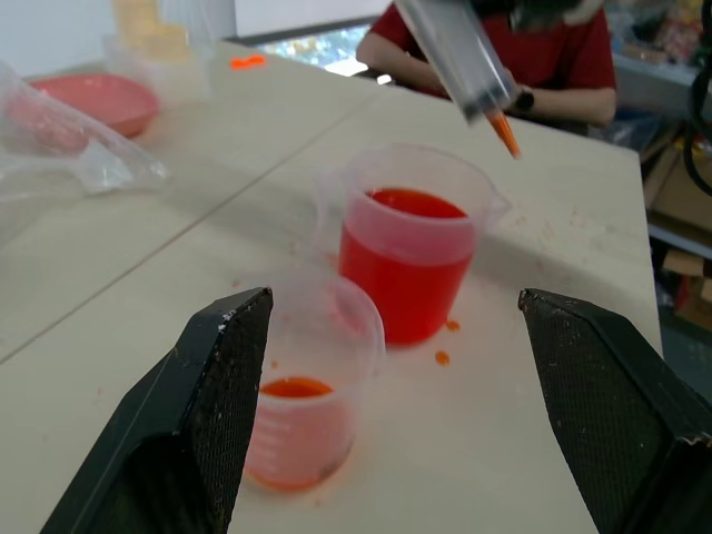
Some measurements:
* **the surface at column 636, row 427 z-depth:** 6.3 centimeters
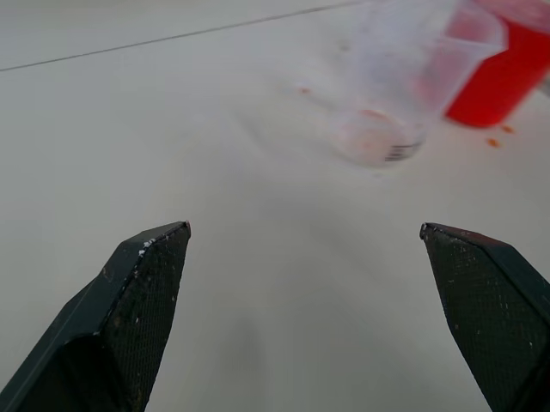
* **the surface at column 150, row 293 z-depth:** 7.3 centimeters
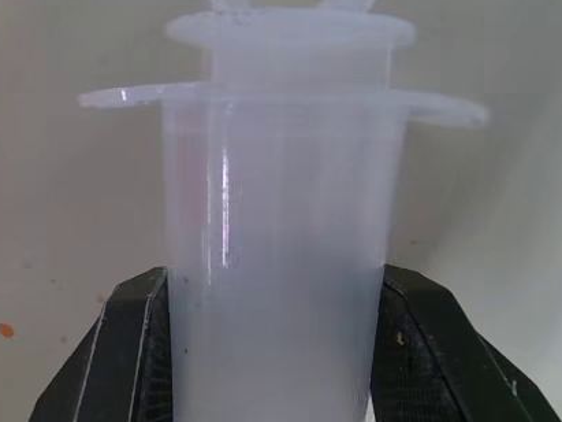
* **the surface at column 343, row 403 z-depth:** 8.5 centimeters
